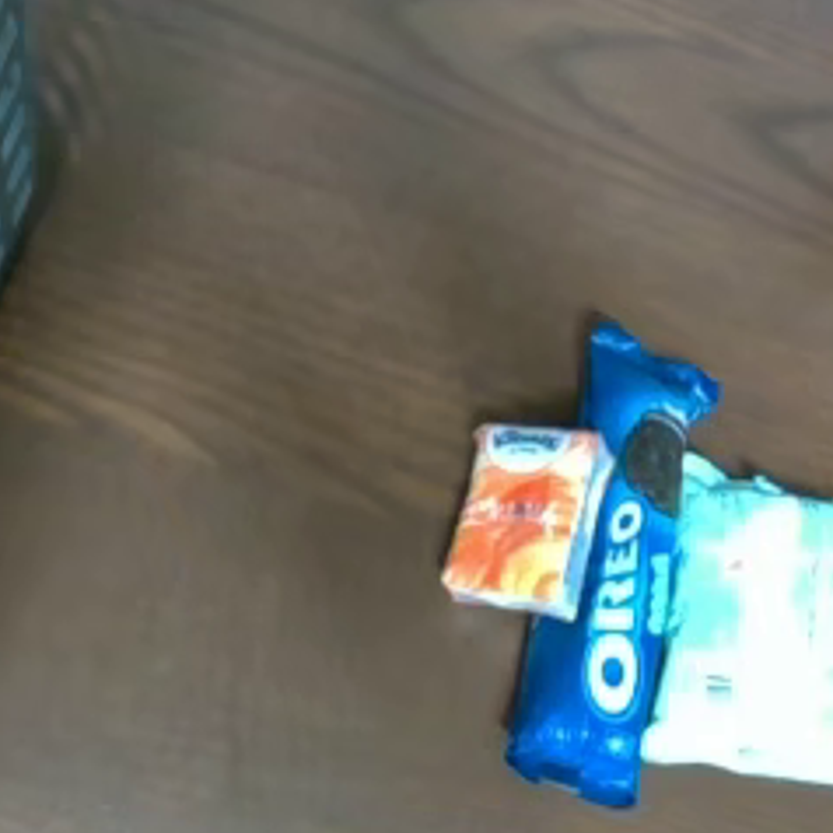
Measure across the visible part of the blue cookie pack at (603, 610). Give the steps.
Real size ≈ 18.5 cm
Edges: (568, 786), (655, 358)
Size in pixels = √((655 − 568)² + (786 − 358)²) = 437 px
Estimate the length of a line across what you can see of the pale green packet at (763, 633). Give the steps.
Real size ≈ 11.3 cm
Edges: (743, 771), (784, 491)
Size in pixels = √((784 − 743)² + (771 − 491)²) = 283 px
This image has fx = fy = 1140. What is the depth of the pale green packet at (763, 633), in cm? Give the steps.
Distance from the camera = focal length × real size ÷ size in pixels = 1140 × 11.3 ÷ 283 = 45.5 cm
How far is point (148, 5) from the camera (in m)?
0.531
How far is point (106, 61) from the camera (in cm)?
52.1
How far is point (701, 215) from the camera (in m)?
0.535
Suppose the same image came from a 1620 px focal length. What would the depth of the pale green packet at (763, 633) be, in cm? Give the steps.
Distance from the camera = focal length × real size ÷ size in pixels = 1620 × 11.3 ÷ 283 = 64.7 cm
